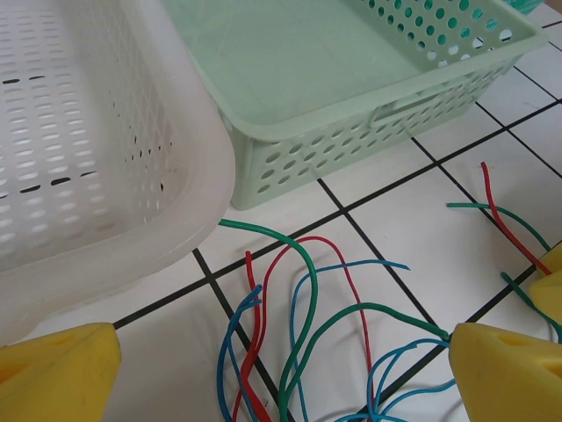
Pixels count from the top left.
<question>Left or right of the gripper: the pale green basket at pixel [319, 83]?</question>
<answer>right</answer>
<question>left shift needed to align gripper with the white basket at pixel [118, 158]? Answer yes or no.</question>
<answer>yes</answer>
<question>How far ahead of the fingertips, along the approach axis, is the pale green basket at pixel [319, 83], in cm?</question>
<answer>25.1 centimeters</answer>
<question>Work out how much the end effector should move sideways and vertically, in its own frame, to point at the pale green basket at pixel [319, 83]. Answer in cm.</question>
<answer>right 3.2 centimeters; up 3.9 centimeters</answer>
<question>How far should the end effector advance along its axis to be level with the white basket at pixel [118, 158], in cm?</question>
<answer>14.5 centimeters</answer>
